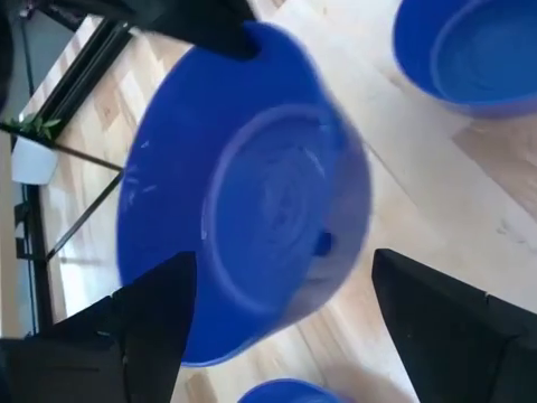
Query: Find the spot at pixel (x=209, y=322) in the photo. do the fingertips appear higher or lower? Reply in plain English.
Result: The fingertips are higher in the photo.
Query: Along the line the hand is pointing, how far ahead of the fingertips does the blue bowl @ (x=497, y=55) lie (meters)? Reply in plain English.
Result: The approach-axis offset between the TCP and the blue bowl @ (x=497, y=55) is 0.164 meters.
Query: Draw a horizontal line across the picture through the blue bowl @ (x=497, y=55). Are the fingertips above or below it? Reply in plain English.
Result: The fingertips appear below the blue bowl @ (x=497, y=55) in the picture.
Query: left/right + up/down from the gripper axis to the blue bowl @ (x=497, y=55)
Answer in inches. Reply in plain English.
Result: To line the gripper up with the blue bowl @ (x=497, y=55) in its own frame, it should move 6.0 inches right and 2.7 inches up.
